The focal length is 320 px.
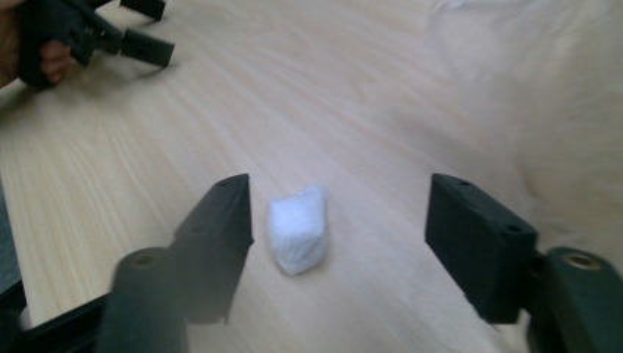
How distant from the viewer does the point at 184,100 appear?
263mm

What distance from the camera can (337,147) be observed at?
20.9 cm

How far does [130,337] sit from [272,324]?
0.384 feet

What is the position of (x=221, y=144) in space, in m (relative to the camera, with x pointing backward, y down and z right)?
(-0.228, -0.022, -0.064)

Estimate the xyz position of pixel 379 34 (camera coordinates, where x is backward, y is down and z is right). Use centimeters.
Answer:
(-27.0, -12.0, 5.8)

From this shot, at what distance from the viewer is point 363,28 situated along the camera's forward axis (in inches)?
10.98

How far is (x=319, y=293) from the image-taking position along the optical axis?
0.159 meters

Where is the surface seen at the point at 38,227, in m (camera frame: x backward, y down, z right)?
(-0.212, 0.034, -0.182)

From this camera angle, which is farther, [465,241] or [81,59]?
[81,59]

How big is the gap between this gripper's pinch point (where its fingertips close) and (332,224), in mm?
70

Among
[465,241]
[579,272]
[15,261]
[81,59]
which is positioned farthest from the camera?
[81,59]

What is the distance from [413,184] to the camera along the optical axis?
0.185 metres

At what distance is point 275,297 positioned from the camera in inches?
6.35

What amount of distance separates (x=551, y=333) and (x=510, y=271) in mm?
13

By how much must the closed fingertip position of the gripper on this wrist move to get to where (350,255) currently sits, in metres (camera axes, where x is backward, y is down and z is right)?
(-0.055, 0.035, 0.012)

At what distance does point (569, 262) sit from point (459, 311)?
0.094 meters

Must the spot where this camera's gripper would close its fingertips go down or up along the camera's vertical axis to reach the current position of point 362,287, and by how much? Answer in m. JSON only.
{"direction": "down", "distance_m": 0.049}

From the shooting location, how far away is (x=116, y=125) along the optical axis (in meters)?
0.260

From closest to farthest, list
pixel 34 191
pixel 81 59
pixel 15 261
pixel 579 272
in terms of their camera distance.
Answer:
pixel 579 272 → pixel 15 261 → pixel 34 191 → pixel 81 59

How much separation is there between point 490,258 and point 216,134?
0.664ft

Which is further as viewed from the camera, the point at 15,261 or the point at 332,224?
the point at 15,261

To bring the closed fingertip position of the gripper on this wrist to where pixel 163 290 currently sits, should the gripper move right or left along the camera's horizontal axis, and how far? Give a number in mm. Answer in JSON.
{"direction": "left", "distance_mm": 35}

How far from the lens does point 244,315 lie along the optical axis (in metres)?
0.159

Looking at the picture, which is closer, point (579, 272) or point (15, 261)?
point (579, 272)

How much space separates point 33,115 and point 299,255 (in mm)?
295

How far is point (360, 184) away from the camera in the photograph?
0.191 metres

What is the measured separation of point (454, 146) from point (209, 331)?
17.2cm
